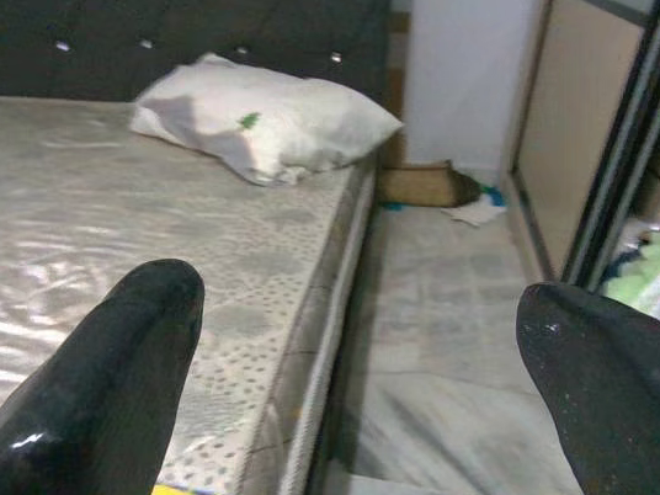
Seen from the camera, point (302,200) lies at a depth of 99.6 cm.
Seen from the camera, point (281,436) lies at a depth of 57.0 cm.
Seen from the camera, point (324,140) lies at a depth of 107.6 cm.
